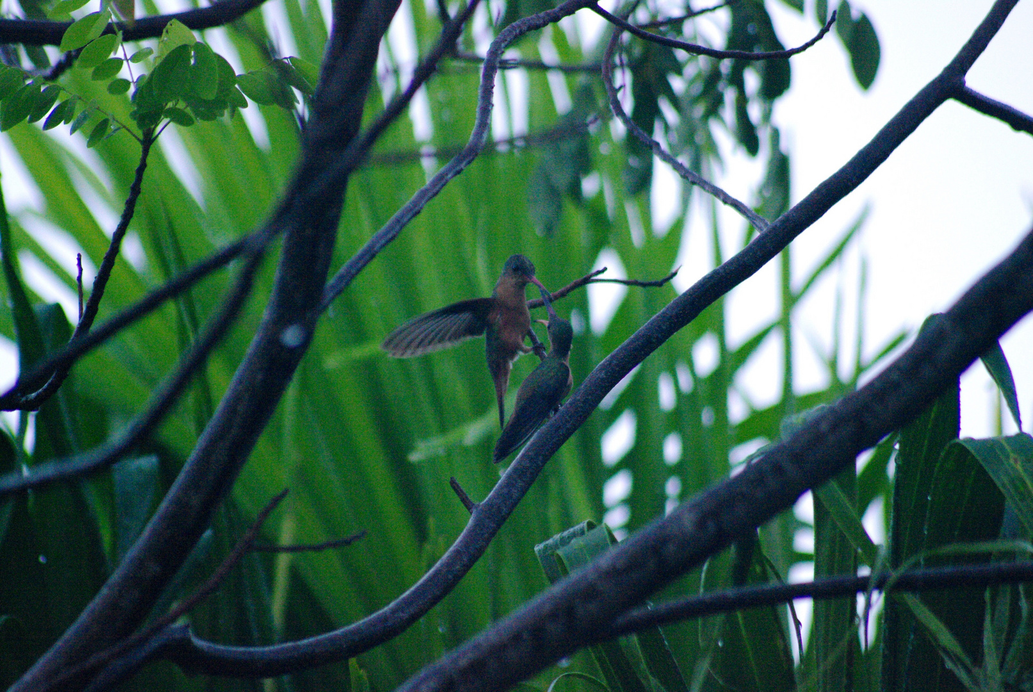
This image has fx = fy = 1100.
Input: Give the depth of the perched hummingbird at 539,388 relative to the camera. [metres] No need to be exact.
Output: 0.57 metres
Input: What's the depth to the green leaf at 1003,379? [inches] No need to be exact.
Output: 24 inches
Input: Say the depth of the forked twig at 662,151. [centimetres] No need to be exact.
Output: 62 centimetres
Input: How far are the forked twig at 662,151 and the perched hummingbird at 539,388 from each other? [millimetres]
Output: 159 millimetres
